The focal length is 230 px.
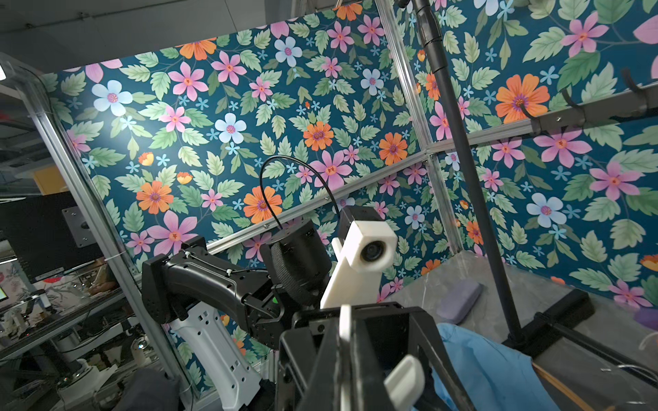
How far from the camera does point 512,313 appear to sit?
1.414 ft

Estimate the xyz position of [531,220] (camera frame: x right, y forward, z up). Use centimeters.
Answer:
(51.9, 62.6, -5.2)

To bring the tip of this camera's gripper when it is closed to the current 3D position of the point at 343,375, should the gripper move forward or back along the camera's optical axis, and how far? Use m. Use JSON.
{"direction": "back", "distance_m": 0.028}

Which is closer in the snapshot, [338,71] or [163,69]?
[163,69]

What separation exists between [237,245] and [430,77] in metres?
0.790

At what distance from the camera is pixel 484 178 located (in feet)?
2.355

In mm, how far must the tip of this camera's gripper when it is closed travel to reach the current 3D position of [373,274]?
96

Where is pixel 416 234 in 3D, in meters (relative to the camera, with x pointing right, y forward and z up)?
(0.304, 0.912, -0.126)

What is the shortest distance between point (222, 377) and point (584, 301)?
74.9cm

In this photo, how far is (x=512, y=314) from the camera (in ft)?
1.414

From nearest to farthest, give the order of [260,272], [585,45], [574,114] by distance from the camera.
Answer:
[260,272] → [585,45] → [574,114]

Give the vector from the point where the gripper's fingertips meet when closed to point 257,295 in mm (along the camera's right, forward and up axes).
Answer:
(-108, 206, -66)

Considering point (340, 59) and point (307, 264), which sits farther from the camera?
point (340, 59)

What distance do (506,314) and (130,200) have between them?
926mm

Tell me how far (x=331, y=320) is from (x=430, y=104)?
0.852 m

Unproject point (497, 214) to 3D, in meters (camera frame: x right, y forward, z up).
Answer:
(0.491, 0.723, -0.041)

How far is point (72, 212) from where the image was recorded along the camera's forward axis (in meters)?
0.647

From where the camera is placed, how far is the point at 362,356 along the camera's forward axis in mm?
71

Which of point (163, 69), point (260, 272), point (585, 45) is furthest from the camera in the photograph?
point (163, 69)

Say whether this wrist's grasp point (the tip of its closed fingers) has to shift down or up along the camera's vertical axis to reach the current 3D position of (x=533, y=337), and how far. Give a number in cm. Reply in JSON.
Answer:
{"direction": "down", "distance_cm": 20.5}

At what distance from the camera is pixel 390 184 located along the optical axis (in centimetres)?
86.6

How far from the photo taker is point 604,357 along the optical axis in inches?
16.07

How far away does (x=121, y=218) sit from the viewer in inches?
24.46

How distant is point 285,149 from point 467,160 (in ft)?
1.740

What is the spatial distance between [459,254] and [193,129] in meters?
0.995

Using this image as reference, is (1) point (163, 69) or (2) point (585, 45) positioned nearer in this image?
(2) point (585, 45)

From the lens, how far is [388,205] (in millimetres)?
869
